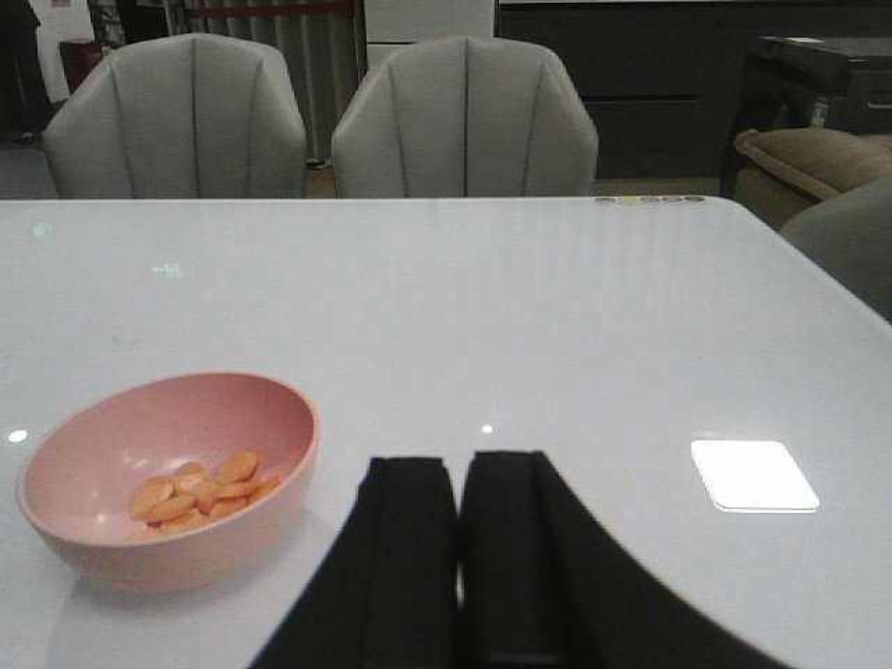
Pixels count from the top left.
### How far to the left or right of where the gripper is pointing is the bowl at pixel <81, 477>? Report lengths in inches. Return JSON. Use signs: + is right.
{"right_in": -6.9}

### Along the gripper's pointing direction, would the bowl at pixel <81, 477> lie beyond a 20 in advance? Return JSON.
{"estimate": false}

